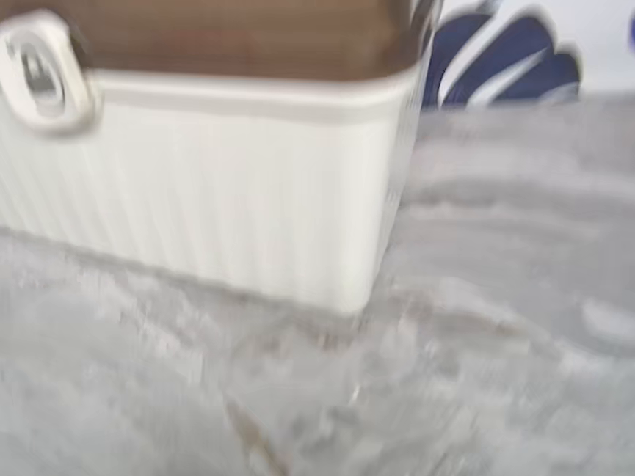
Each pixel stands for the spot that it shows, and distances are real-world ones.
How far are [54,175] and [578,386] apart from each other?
283 mm

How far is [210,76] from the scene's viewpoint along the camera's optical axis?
0.657 ft

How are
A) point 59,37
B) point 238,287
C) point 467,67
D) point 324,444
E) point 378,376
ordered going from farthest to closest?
1. point 467,67
2. point 238,287
3. point 378,376
4. point 324,444
5. point 59,37

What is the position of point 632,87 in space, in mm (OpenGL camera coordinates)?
(249, 118, -493)

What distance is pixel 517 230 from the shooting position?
338mm

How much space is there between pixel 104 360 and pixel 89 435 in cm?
4.3

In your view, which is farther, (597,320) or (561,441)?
(597,320)

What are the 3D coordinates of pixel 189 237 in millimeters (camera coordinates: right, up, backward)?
(-73, 1, -267)

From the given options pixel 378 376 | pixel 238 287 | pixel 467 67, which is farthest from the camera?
pixel 467 67

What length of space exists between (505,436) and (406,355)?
0.167ft

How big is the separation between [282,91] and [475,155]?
9.56 inches

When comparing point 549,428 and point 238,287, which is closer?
point 549,428

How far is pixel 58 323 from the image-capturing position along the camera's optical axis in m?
0.269

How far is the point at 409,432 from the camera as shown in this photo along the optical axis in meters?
0.235

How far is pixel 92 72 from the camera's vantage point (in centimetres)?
21.1

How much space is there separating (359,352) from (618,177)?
0.717 ft

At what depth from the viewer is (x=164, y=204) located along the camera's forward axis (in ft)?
0.835

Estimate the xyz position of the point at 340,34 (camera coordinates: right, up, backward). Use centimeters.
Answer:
(0.6, 7.1, -19.2)

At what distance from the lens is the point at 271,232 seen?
0.247 metres

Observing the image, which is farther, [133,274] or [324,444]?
[133,274]

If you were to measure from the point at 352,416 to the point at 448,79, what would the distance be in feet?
1.133

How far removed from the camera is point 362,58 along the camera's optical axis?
195 millimetres

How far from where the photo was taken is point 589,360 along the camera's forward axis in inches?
10.58
